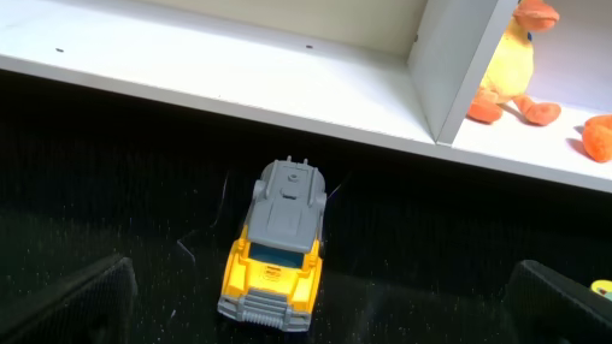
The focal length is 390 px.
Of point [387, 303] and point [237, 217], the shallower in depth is point [387, 303].
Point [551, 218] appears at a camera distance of 41.5 cm.
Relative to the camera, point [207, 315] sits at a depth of 25.2 cm.
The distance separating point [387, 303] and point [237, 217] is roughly 13.7 cm.
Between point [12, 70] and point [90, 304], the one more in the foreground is point [90, 304].
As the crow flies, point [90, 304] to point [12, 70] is 30.0 cm.
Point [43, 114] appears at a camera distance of 39.7 cm.
